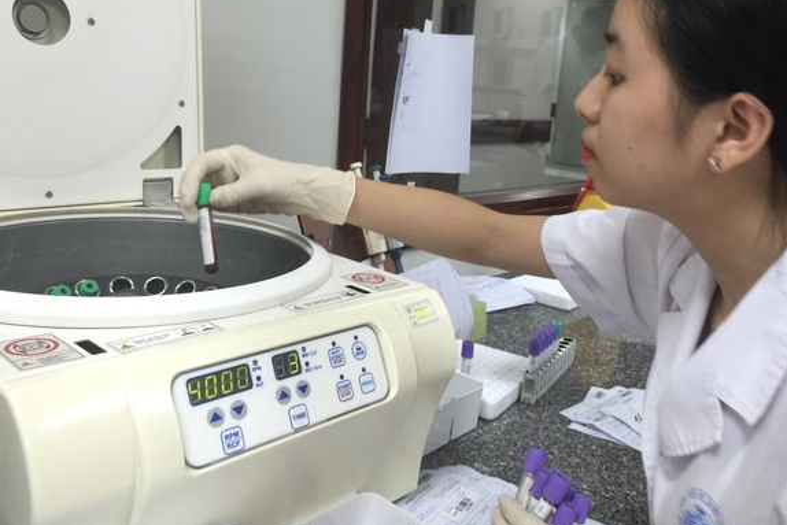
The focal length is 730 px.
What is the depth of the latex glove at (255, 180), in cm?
66.5
